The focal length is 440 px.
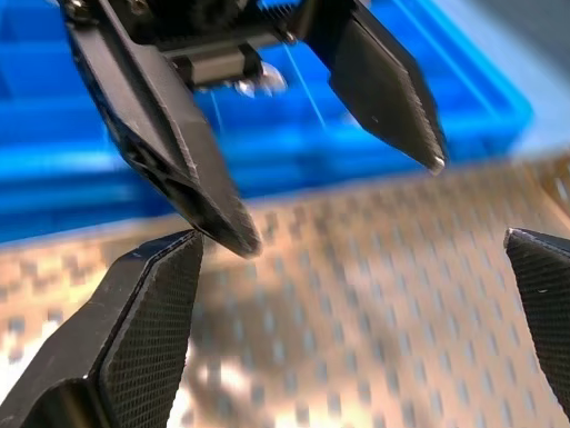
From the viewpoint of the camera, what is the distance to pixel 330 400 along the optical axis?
0.605 ft

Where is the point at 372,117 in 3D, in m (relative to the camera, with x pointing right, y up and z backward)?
(0.028, 0.031, -0.139)

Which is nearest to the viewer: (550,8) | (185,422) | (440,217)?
(185,422)

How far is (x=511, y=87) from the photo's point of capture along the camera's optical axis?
0.256 metres

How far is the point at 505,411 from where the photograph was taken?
0.629 ft

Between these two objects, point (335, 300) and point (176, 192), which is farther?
point (335, 300)

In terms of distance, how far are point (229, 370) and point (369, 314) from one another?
0.071m

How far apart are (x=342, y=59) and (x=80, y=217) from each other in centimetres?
12.6

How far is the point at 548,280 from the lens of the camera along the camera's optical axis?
8.4cm

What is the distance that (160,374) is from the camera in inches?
3.06

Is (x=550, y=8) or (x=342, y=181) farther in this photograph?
(x=550, y=8)

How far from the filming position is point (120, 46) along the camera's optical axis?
0.351 feet

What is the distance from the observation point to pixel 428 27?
0.305m

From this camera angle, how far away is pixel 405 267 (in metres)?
0.232

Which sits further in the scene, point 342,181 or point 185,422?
point 342,181

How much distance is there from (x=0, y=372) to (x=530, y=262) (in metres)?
0.187

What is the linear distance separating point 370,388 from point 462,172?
0.142 metres

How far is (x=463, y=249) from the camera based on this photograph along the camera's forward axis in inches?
9.68

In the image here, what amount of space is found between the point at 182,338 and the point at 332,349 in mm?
123

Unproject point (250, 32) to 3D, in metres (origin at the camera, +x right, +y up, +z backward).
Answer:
(-0.011, 0.060, -0.142)

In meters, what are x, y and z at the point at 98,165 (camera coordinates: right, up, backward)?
(-0.073, 0.019, -0.173)

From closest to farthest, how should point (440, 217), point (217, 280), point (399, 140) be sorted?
point (399, 140)
point (217, 280)
point (440, 217)
